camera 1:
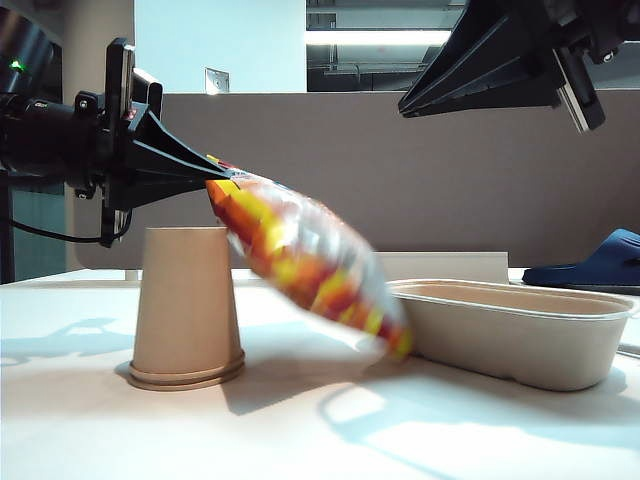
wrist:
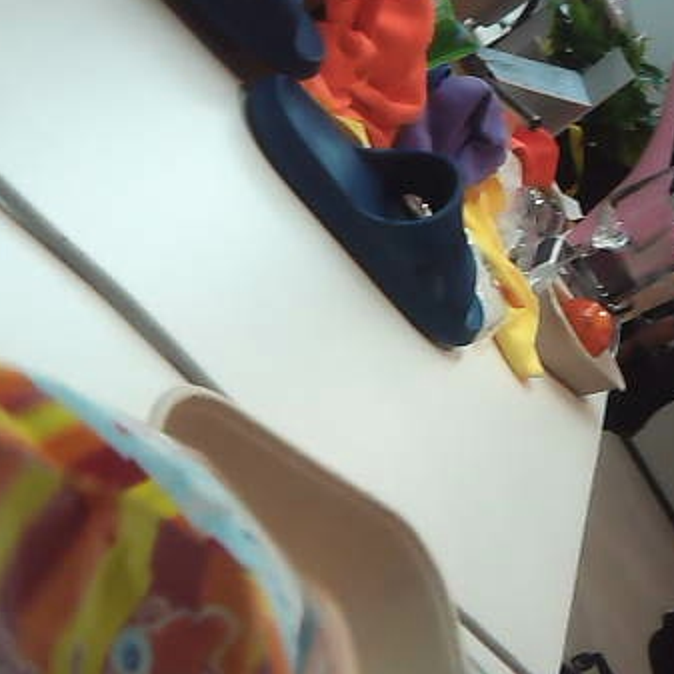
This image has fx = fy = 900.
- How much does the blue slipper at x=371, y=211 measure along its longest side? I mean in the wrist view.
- ~0.231 m.
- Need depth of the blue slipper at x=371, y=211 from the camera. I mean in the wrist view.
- ~0.667 m.
